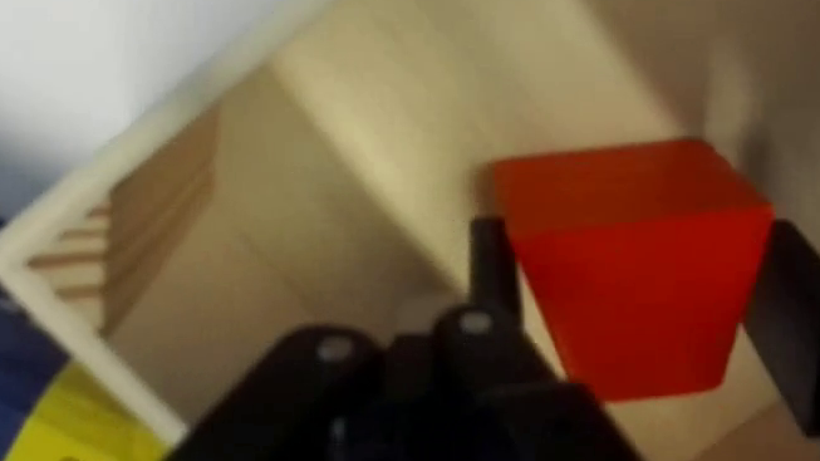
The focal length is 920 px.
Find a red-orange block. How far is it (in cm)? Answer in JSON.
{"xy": [636, 220], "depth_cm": 15.1}
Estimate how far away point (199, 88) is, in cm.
10.8
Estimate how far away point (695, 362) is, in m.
0.164
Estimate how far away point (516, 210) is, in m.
0.160
